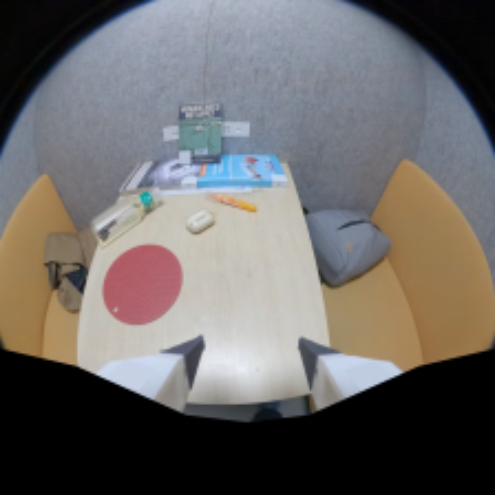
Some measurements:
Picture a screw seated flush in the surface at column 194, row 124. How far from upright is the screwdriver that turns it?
74 degrees

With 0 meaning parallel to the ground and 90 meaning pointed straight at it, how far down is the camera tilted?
49 degrees

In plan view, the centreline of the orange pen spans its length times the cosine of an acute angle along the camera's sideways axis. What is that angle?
24 degrees

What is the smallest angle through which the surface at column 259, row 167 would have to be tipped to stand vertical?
88 degrees

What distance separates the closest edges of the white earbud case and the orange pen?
7 cm

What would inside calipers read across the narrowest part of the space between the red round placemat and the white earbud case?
6 cm

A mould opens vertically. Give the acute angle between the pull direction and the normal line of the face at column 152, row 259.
2 degrees

